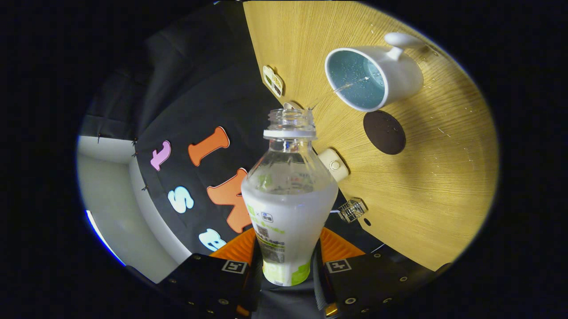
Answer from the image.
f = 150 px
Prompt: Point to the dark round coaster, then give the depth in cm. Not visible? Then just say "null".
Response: (384,132), 21 centimetres

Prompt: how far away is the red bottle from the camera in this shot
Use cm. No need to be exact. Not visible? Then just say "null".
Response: null

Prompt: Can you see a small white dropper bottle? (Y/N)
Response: N

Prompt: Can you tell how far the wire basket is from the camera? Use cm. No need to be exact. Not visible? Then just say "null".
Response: null

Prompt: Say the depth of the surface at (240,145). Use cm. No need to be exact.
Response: about 74 centimetres

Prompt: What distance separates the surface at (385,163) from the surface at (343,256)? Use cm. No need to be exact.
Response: about 25 centimetres

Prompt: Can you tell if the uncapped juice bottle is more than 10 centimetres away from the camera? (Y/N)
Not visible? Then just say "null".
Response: N

